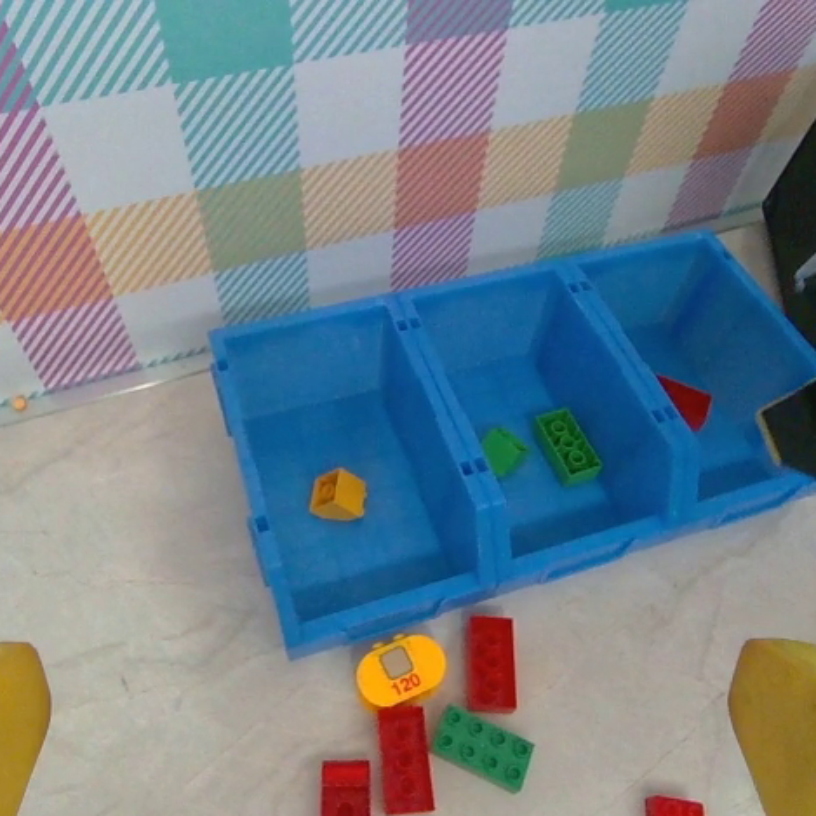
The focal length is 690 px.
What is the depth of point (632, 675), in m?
0.504
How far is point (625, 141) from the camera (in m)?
0.681
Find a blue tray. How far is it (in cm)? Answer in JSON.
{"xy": [385, 387], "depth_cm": 61.4}
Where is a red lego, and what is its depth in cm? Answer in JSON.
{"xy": [404, 747], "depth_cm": 45.1}
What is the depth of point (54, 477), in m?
0.578
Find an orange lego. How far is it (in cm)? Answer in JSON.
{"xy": [340, 494], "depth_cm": 54.4}
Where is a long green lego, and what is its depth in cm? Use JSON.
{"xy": [474, 743], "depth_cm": 45.7}
